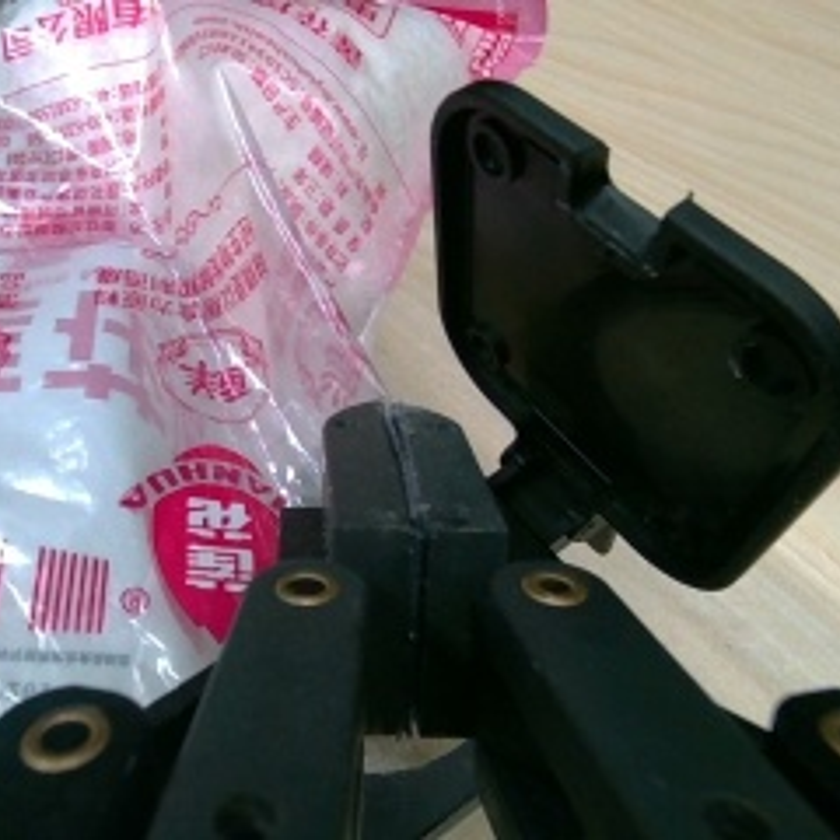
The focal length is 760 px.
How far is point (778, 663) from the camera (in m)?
0.208
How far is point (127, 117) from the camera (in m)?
0.152
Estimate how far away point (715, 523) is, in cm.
11.4
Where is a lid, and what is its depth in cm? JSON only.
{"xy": [659, 355], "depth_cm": 10.3}
